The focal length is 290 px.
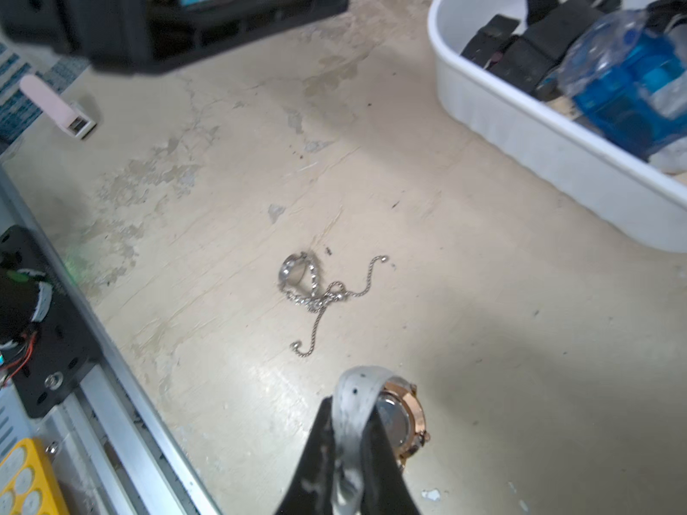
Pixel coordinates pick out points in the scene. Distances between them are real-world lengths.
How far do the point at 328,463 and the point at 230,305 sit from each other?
0.662 feet

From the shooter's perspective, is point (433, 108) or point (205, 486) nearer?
point (205, 486)

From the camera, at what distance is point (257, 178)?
0.920 ft

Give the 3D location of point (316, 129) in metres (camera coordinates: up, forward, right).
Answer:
(0.116, 0.282, -0.026)

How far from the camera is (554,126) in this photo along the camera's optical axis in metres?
0.16

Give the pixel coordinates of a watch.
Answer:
(402, 419)

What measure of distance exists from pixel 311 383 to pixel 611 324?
20.5cm

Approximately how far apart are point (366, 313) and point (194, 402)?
15.2 cm

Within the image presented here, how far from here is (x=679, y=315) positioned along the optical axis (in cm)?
17.9

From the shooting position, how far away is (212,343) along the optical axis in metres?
0.24

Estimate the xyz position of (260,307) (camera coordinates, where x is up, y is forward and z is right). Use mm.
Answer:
(-38, 242, -68)

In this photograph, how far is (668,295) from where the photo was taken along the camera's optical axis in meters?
0.18

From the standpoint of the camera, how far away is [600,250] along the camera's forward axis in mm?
199

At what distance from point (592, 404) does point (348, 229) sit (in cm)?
19.6

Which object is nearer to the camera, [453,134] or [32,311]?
[453,134]

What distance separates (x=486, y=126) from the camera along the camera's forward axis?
22.4 centimetres

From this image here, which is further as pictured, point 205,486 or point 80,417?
point 80,417

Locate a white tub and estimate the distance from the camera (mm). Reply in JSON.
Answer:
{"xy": [542, 147], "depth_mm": 193}

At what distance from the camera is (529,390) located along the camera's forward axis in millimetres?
185
